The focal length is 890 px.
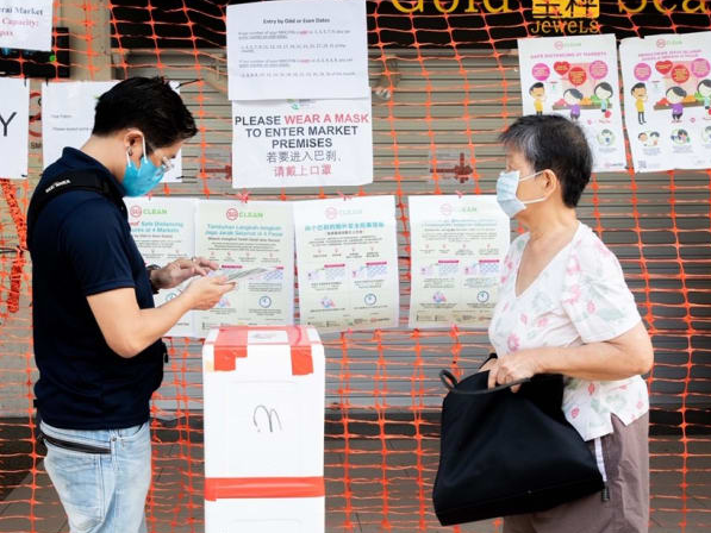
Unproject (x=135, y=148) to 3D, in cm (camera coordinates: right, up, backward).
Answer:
(-60, 32, -244)

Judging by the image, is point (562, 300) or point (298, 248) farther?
point (298, 248)

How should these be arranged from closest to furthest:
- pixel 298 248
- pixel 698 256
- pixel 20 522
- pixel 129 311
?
pixel 129 311 → pixel 298 248 → pixel 20 522 → pixel 698 256

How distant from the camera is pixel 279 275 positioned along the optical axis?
3.66m

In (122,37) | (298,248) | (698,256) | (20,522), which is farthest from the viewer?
(698,256)

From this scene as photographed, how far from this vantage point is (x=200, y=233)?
3.62 metres

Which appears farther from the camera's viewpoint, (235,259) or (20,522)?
(20,522)

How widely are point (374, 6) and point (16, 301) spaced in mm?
3537

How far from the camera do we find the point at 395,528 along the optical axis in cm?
464

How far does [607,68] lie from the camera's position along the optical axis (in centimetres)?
367

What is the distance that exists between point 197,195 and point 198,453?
1782 mm

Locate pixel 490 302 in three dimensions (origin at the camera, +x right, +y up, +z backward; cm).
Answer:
(55, -15, -365)

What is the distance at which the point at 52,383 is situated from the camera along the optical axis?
7.88 ft

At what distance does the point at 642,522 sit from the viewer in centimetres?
237

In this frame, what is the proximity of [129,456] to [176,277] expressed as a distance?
0.63m

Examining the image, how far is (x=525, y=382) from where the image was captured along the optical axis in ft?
7.83

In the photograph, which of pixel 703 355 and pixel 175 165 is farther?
pixel 703 355

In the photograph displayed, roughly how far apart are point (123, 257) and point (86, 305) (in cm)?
18

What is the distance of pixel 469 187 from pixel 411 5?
1343 millimetres

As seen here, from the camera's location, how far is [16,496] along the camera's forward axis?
5.06 metres

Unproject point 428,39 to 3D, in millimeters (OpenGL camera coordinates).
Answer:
(515, 1607, -6331)

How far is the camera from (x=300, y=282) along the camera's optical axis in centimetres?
361

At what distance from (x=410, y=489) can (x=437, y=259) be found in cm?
213
